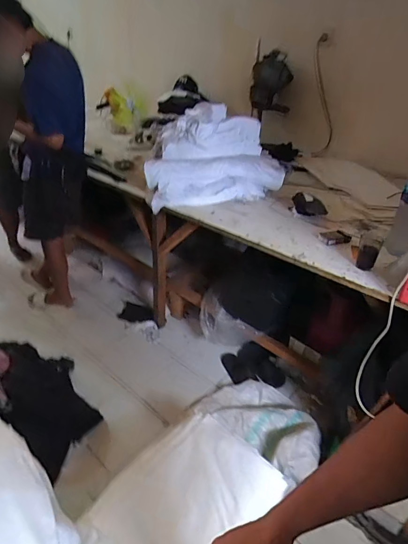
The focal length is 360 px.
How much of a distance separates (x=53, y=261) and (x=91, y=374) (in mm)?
714

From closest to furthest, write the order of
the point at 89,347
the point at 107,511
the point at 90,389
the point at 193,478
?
the point at 107,511 < the point at 193,478 < the point at 90,389 < the point at 89,347

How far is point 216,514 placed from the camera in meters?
1.103

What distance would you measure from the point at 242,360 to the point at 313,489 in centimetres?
145.1

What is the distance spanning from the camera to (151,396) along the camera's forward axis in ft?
5.794

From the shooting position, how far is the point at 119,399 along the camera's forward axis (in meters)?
1.696

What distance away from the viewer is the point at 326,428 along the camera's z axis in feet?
5.349

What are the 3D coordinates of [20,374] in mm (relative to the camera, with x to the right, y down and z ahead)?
(-788, 443, 1560)

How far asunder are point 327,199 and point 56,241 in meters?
1.467

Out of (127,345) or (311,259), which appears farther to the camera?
(127,345)

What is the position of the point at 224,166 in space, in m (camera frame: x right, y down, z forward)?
(0.089, -0.458, 1.578)

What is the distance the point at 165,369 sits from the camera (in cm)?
190.0

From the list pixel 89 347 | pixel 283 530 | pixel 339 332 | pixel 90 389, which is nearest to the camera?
pixel 283 530

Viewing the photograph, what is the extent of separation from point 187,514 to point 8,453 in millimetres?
695

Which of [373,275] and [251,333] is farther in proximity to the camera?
[251,333]

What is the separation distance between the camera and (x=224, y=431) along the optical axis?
48.60 inches

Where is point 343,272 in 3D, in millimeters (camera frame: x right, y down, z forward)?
(421, 2, 1093)

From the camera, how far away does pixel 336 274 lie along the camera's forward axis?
110.2 cm

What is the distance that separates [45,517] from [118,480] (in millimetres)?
717

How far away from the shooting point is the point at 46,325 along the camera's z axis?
6.601 feet

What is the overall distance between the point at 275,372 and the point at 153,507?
38.19 inches

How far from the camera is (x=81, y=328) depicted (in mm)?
2072
